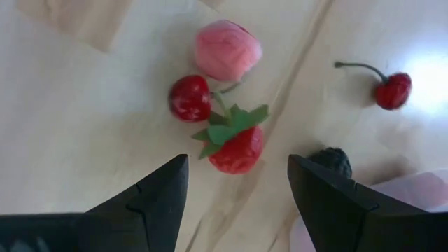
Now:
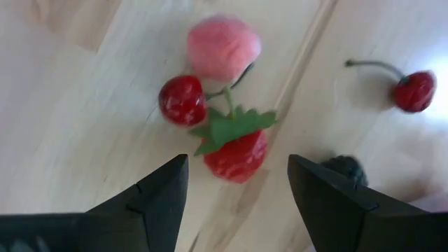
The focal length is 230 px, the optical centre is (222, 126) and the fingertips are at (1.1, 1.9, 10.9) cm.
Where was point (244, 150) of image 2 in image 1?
[246, 144]
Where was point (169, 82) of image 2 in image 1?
[178, 83]
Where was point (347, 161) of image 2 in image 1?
[335, 153]
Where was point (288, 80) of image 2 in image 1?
[284, 80]
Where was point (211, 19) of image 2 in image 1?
[217, 25]
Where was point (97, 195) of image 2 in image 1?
[107, 188]
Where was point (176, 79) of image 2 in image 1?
[185, 79]
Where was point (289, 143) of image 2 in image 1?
[284, 137]
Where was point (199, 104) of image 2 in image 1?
[204, 101]
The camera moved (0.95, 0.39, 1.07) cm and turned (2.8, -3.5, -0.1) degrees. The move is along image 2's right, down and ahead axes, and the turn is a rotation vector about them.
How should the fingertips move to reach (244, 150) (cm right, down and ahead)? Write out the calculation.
In image 1: (246, 144)
Lens distortion: small
With the camera's turn undone = (246, 144) rotated by (-2.8, 3.5, 0.1) degrees = (260, 156)
Parallax in x = 260 - 244 = 16 px
Pixels from centre = 260 - 222 = 38 px
Depth = (focal length * move right - pixels from centre * move ahead) / parallax = (230 * 0.95 - 38 * 1.07) / 16 = (218.5 - 40.66) / 16 = 177.84 / 16 = 11.1 cm
Right of the camera = (x - centre x) * depth / focal length = (244 - 222) * 11.1 / 230 = 1.1 cm
Down from the camera = (y - centre y) * depth / focal length = (150 - 126) * 11.1 / 230 = 1.2 cm
Offset = (right, down, depth) - fingertips = (1.1, 1.2, 11.1) - (1.1, 1.9, 10.9) = (0.0, -0.7, 0.2) cm
Between the fingers? yes
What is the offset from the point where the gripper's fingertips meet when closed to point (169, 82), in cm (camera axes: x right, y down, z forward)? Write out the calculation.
In image 1: (178, 83)
Lens distortion: small
With the camera's turn undone = (178, 83) rotated by (-2.8, 3.5, 0.1) degrees = (193, 95)
Parallax in x = 193 - 169 = 24 px
Pixels from centre = 193 - 222 = -29 px
Depth = (focal length * move right - pixels from centre * move ahead) / parallax = (230 * 0.95 - (-29) * 1.07) / 24 = (218.5 - (-31.03)) / 24 = 249.53 / 24 = 10.4 cm
Right of the camera = (x - centre x) * depth / focal length = (169 - 222) * 10.4 / 230 = -2.4 cm
Down from the camera = (y - centre y) * depth / focal length = (82 - 126) * 10.4 / 230 = -2.0 cm
Offset = (right, down, depth) - fingertips = (-2.4, -2.0, 10.4) - (1.1, 1.9, 10.9) = (-3.5, -3.9, -0.5) cm
Between the fingers? no
